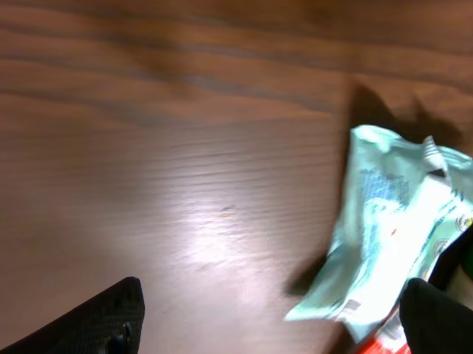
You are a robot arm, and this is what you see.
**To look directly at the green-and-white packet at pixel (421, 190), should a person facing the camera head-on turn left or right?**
left

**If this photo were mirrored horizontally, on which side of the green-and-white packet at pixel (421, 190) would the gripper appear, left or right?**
right

